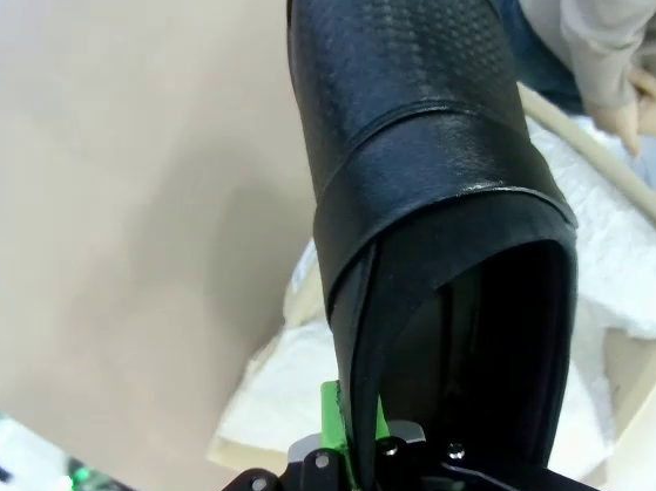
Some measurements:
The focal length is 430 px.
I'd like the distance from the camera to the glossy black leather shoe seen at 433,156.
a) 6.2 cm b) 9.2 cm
b) 9.2 cm
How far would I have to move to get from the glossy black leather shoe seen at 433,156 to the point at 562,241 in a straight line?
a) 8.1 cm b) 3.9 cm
b) 3.9 cm
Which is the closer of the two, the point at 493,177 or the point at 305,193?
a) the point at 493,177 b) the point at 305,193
a) the point at 493,177
